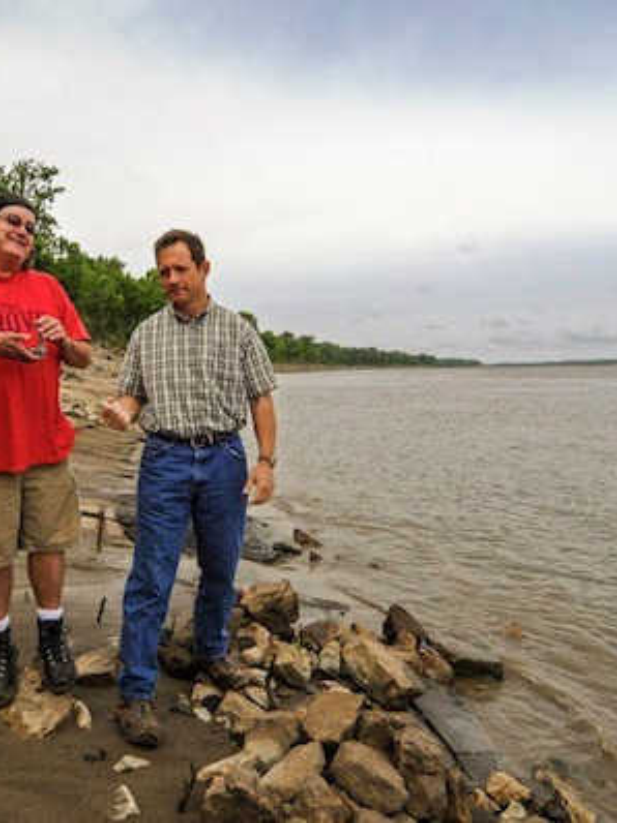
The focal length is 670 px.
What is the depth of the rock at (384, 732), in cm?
336.9
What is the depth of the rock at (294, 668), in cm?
425.8
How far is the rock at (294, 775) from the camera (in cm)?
304.9
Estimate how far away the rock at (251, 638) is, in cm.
457.4
